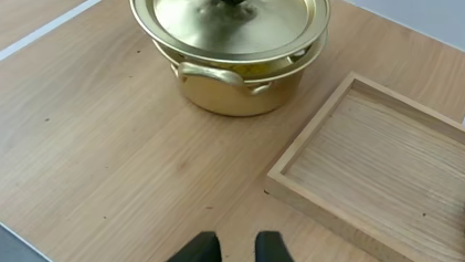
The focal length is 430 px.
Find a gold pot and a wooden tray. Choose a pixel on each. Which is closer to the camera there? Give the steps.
Gold pot: at (239, 59), depth ≈ 33.8 cm
Wooden tray: at (384, 169), depth ≈ 39.0 cm
Comparison: 33.8 < 39.0
Answer: gold pot
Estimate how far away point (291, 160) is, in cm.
37.1
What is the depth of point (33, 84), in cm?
42.3
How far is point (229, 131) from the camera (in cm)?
41.1
